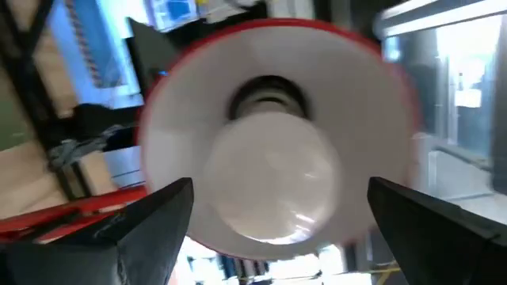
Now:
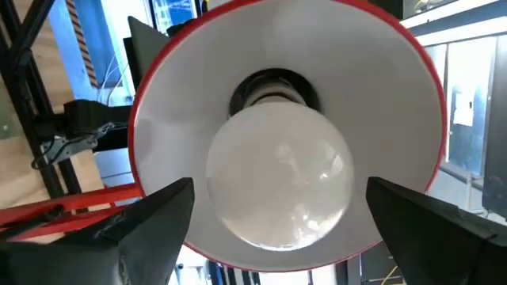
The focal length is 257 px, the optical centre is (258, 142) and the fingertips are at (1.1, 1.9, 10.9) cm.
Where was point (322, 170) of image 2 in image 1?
[310, 172]
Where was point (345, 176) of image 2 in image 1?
[332, 176]
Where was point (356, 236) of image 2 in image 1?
[352, 225]
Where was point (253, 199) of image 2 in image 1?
[246, 196]
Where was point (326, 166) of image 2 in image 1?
[314, 168]
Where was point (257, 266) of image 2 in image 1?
[259, 256]
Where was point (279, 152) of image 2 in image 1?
[269, 157]
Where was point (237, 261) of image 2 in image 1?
[240, 253]
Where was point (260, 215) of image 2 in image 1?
[253, 209]
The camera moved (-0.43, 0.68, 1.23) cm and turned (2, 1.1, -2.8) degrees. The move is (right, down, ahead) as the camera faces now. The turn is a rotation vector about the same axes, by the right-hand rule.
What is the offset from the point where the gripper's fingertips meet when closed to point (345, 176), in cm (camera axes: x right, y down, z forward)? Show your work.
In image 1: (332, 176)
Lens distortion: small
With the camera's turn undone = (332, 176) rotated by (-2, -1.1, 2.8) degrees = (325, 188)
Shift in x = 325 − 345 = -20 px
Pixels from centre = 325 − 258 = 67 px
Depth = (focal length × move right − pixels from centre × move ahead) ÷ shift = (257 × (-0.43) − 67 × 1.23) ÷ (-20) = (-110.51 − 82.41) ÷ (-20) = -192.92 ÷ (-20) = 9.6 cm
Right of the camera = (x − centre x) × depth ÷ focal length = (345 − 258) × 9.6 ÷ 257 = 3.2 cm
Down from the camera = (y − centre y) × depth ÷ focal length = (176 − 142) × 9.6 ÷ 257 = 1.3 cm
From the fingertips = (right, down, depth) − fingertips = (3.2, 1.3, 9.6) − (1.1, 1.9, 10.9) = (2.1, -0.6, -1.3) cm
Between the fingers? maybe
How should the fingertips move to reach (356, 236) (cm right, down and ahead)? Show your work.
In image 1: (352, 225)
Lens distortion: small
With the camera's turn undone = (352, 225) rotated by (-2, -1.1, 2.8) degrees = (343, 239)
Shift in x = 343 − 356 = -13 px
Pixels from centre = 343 − 258 = 85 px
Depth = (focal length × move right − pixels from centre × move ahead) ÷ shift = (257 × (-0.43) − 85 × 1.23) ÷ (-13) = (-110.51 − 104.55) ÷ (-13) = -215.06 ÷ (-13) = 16.5 cm
Right of the camera = (x − centre x) × depth ÷ focal length = (356 − 258) × 16.5 ÷ 257 = 6.3 cm
Down from the camera = (y − centre y) × depth ÷ focal length = (236 − 142) × 16.5 ÷ 257 = 6.0 cm
From the fingertips = (right, down, depth) − fingertips = (6.3, 6.0, 16.5) − (1.1, 1.9, 10.9) = (5.2, 4.1, 5.6) cm
Between the fingers? no
